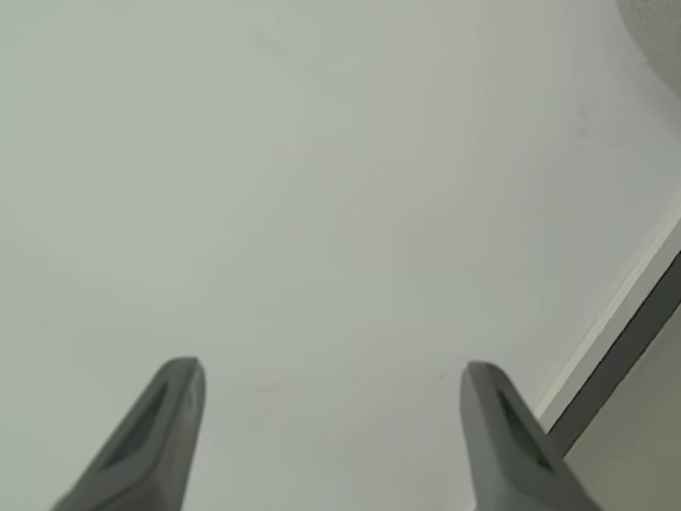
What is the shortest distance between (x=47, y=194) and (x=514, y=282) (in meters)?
0.446

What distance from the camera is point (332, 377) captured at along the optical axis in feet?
2.261

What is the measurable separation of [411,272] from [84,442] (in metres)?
0.399

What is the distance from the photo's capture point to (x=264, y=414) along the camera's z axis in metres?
0.701

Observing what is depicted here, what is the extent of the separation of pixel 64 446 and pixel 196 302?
0.770ft

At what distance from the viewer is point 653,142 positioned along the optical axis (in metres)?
0.615

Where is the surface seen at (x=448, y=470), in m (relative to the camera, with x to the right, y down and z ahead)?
(0.130, 0.259, 0.765)

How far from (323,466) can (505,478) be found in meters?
0.698

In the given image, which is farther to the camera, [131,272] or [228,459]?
[228,459]

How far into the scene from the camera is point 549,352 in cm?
70.4

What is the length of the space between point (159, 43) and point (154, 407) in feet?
1.639

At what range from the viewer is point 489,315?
2.219 feet

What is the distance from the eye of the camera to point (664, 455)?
0.634 meters

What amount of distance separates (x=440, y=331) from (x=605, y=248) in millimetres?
183

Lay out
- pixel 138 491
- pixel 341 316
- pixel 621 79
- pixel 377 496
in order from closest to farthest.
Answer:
pixel 138 491 < pixel 621 79 < pixel 341 316 < pixel 377 496

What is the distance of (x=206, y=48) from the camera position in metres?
0.545

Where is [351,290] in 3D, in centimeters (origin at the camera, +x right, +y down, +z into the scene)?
(0.9, 3.6, 64.8)

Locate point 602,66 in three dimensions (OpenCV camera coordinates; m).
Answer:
(0.223, -0.161, 0.580)

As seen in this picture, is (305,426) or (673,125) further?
(305,426)

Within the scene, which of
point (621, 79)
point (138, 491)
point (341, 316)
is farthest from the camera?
point (341, 316)

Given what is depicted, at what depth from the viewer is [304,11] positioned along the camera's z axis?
54.0 cm

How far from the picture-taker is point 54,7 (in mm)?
523

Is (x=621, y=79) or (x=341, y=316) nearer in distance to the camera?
(x=621, y=79)
